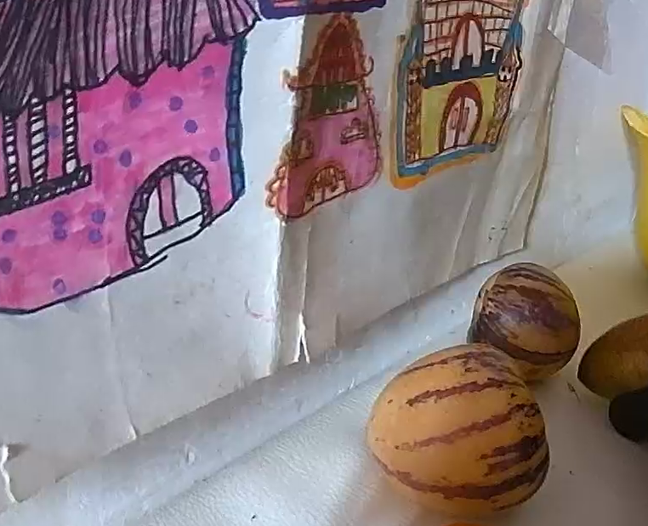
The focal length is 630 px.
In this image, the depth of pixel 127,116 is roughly 0.135m.
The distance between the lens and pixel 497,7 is 0.226m.
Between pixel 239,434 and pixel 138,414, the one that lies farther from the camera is pixel 239,434.
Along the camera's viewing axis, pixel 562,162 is 0.335m out.
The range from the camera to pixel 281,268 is 0.178m.
